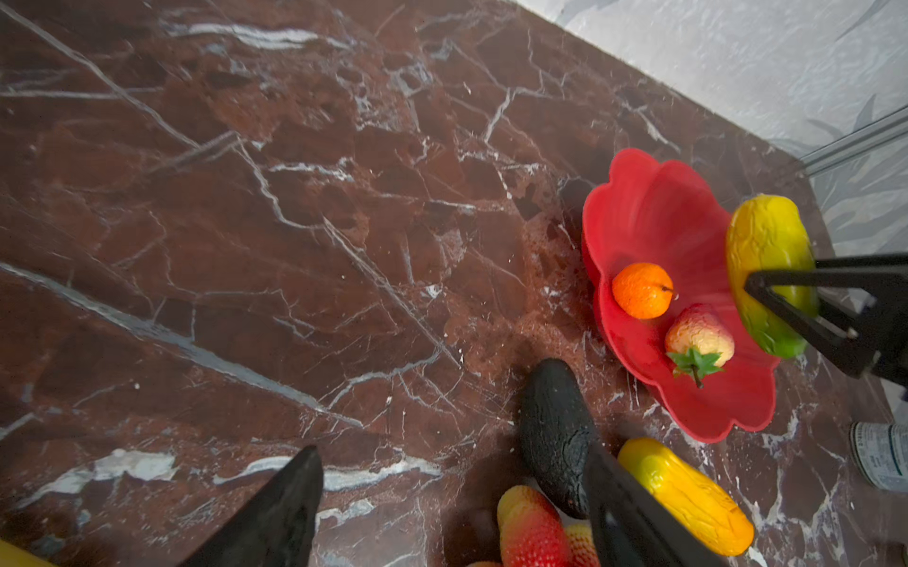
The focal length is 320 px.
- the yellow-green fruit seen at (x=767, y=241) relative offset (hand frame): right by 9.5 inches, up by 0.2 inches and forward by 6.4 inches
- axial distance tip to the bowl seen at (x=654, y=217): 11.1 inches
- tool tip to the strawberry seen at (x=698, y=339) along axis: 6.6 inches
- sideways offset of the bowl from fingertips: right by 9.0 inches
